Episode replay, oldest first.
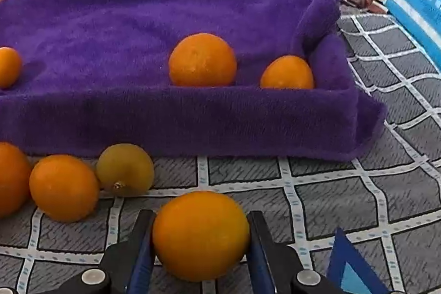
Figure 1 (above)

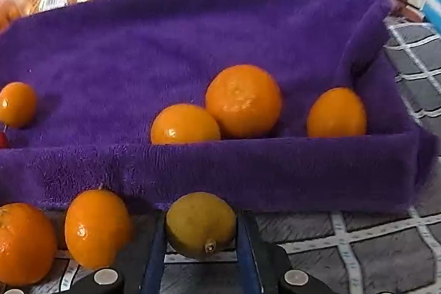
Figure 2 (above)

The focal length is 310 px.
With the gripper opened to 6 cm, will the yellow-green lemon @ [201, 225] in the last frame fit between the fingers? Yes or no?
Yes.

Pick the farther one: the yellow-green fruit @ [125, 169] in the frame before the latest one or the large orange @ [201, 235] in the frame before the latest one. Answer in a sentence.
Of the yellow-green fruit @ [125, 169] in the frame before the latest one and the large orange @ [201, 235] in the frame before the latest one, the more remote from the camera is the yellow-green fruit.

